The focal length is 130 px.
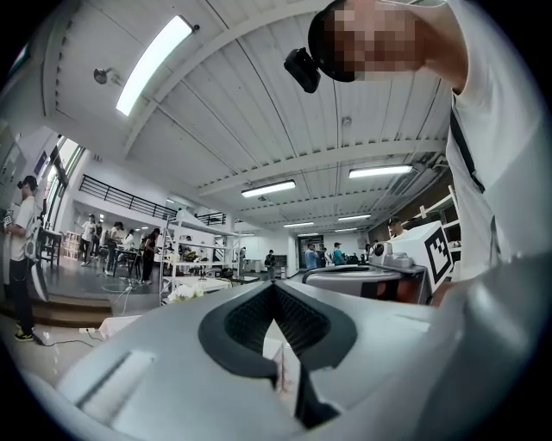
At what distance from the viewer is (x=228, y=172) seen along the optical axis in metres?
2.560

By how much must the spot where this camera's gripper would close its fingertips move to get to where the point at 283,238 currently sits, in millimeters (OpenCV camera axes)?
(310, 614, 4837)

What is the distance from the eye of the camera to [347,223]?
4990 mm

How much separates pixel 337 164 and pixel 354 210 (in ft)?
10.433

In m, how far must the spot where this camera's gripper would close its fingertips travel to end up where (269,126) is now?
1.987

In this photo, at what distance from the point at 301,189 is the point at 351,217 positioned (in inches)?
97.76

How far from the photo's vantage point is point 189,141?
166.9 centimetres

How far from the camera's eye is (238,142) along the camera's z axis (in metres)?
1.811

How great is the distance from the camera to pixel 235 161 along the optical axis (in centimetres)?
224.2

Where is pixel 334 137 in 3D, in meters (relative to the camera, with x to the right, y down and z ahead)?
(0.908, -1.283, 1.706)

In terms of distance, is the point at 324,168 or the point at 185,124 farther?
the point at 324,168

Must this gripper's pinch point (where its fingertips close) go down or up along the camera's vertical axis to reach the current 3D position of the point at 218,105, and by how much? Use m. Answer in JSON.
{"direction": "up", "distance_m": 1.451}

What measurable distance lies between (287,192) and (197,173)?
2262 mm

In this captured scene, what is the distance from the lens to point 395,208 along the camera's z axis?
405.5 centimetres

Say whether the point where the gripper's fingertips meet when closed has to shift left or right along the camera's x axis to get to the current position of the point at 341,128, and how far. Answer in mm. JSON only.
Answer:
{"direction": "right", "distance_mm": 963}

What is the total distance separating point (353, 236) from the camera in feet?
16.988

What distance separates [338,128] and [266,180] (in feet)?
5.892

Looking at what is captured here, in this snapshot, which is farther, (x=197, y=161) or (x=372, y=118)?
(x=197, y=161)

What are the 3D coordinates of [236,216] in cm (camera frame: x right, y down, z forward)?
(-132.3, -14.4, 442.5)

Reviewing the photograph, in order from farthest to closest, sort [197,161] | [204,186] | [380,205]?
[380,205]
[204,186]
[197,161]

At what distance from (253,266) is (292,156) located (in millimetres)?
4145

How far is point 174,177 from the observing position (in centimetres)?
251.7

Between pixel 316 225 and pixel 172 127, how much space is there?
516.5 cm

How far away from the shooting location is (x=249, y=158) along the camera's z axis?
2.172 metres

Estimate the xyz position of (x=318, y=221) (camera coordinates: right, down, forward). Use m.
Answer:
(1.726, 0.041, 5.015)

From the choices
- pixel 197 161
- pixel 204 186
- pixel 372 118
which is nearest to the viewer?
pixel 372 118

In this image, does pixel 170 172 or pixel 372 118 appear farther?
pixel 170 172
